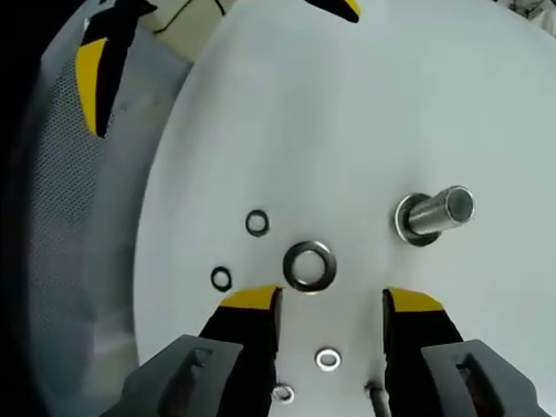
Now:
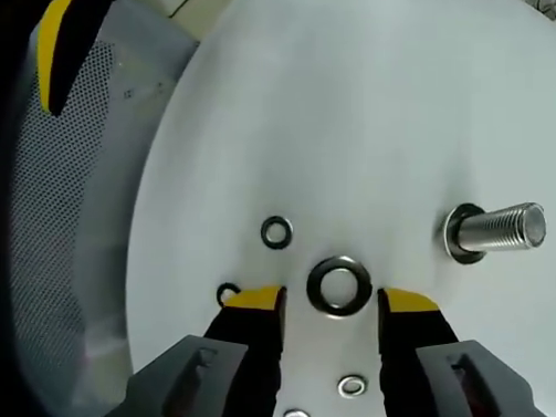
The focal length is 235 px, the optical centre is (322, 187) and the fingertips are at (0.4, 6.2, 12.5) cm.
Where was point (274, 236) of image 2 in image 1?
[256, 226]
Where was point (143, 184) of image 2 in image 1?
[149, 187]
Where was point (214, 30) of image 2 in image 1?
[205, 52]
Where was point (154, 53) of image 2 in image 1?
[152, 73]
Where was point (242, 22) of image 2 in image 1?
[229, 46]
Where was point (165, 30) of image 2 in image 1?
[160, 52]
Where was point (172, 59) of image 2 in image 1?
[171, 79]
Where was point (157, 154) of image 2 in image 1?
[161, 160]
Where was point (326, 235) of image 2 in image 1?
[298, 223]
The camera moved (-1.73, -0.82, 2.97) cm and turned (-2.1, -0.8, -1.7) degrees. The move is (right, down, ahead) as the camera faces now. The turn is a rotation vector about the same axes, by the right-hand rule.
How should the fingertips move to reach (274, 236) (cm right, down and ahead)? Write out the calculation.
In image 1: (256, 226)
Lens distortion: small
Without the rotation = (256, 226) rotated by (2.1, 0.8, 1.7) degrees = (259, 215)
Shift in y = 215 − 236 = -21 px
Pixels from centre = 215 − 187 = 28 px
Depth = (focal length × move down − pixels from centre × move ahead) / shift = (235 × (-0.82) − 28 × 2.97) / (-21) = (-192.7 − 83.16) / (-21) = -275.86 / (-21) = 13.1 cm
Right of the camera = (x − centre x) × depth / focal length = (274 − 322) × 13.1 / 235 = -2.7 cm
Down from the camera = (y − centre y) × depth / focal length = (236 − 187) × 13.1 / 235 = 2.7 cm
From the fingertips = (right, down, depth) − fingertips = (-2.7, 2.7, 13.1) − (0.4, 6.2, 12.5) = (-3.1, -3.5, 0.6) cm
Between the fingers? no
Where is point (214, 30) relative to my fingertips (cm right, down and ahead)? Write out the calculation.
In image 1: (205, 52)
Lens distortion: too large to triangulate
Depth ≈ 18.0 cm
Right of the camera ≈ -10.9 cm
Down from the camera ≈ -16.0 cm
From the fingertips = (right, down, depth) − fingertips = (-10.9, -16.0, 18.0) − (0.4, 6.2, 12.5) = (-11.3, -22.2, 5.5) cm
Between the fingers? no
